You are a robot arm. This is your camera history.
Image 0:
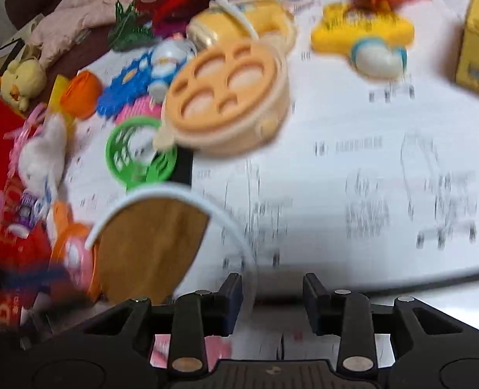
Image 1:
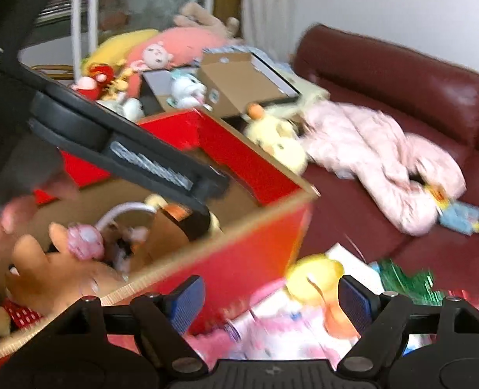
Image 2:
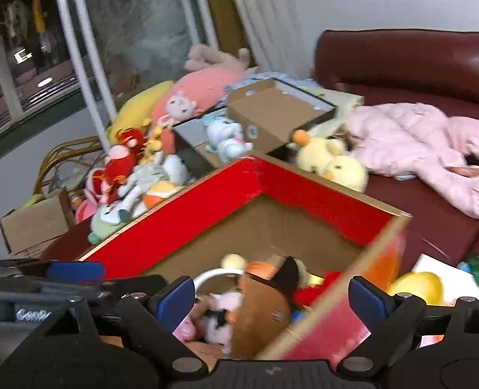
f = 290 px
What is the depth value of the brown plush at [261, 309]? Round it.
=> 32 cm.
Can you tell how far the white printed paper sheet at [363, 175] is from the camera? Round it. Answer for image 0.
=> 19 cm.
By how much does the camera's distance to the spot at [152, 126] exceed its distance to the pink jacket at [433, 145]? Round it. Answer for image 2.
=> 43 cm.
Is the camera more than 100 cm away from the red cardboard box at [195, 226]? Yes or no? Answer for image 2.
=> No.
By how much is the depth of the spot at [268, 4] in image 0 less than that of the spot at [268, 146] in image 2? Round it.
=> 65 cm.
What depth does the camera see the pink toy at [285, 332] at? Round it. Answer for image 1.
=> 33 cm.
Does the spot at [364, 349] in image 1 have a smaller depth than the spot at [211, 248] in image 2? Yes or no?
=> Yes.
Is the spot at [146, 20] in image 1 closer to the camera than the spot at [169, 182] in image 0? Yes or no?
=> No.
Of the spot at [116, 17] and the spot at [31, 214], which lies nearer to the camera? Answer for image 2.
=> The spot at [31, 214].
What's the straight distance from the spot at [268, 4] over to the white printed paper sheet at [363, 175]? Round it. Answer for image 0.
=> 20 cm.
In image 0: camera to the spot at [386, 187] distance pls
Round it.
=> 18 cm.
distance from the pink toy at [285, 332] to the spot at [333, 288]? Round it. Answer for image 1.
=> 12 cm.
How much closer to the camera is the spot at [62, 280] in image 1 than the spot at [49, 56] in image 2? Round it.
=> 166 cm.
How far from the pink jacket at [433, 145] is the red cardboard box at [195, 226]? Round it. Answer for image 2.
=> 72 cm.
